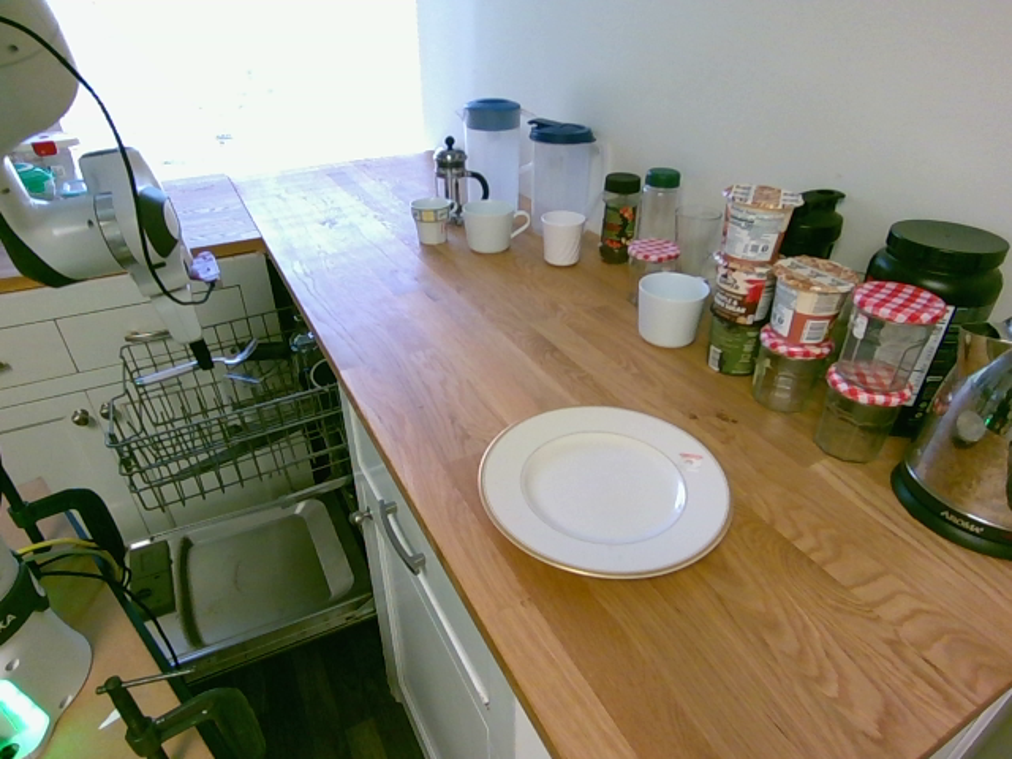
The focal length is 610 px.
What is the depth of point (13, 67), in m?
0.54
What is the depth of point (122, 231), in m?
0.74
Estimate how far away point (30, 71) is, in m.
0.55
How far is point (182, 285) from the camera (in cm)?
85.7
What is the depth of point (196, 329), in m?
0.88
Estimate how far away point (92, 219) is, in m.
0.73
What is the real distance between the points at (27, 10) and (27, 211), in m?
0.25
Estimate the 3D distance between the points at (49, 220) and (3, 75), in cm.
22.1
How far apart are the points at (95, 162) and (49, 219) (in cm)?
9.9
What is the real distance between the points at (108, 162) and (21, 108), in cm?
20.9
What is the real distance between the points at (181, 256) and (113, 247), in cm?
12.3
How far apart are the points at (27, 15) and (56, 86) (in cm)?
6.0
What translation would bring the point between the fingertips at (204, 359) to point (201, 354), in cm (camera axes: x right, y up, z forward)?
0.4, 0.7, -1.9
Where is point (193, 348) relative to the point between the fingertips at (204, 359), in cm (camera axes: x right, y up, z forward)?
-0.1, 1.7, -3.4
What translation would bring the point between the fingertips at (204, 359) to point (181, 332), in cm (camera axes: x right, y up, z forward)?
3.6, 3.4, -14.1
